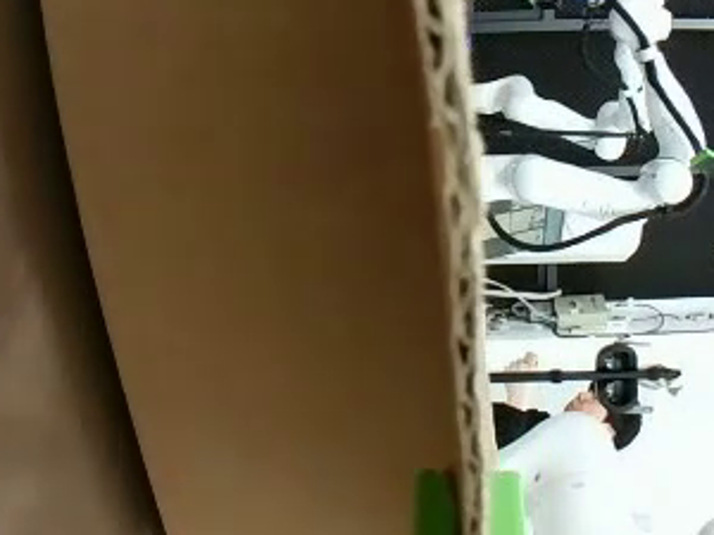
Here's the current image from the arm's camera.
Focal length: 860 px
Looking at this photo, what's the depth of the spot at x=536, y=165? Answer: 79.8 in
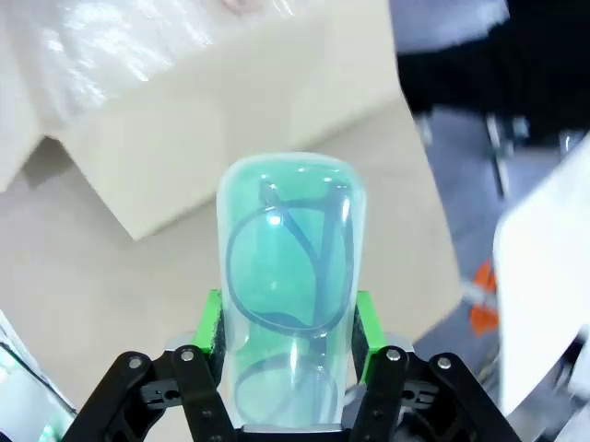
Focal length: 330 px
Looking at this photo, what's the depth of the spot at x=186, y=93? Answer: 9.9 in
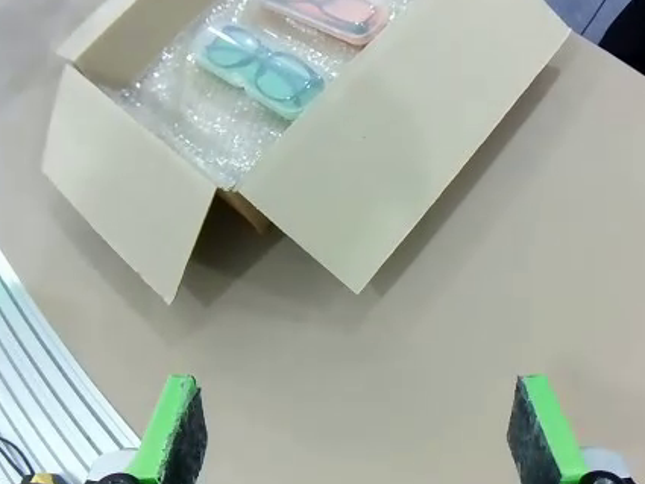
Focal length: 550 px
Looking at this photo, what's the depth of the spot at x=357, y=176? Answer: 17.2 in
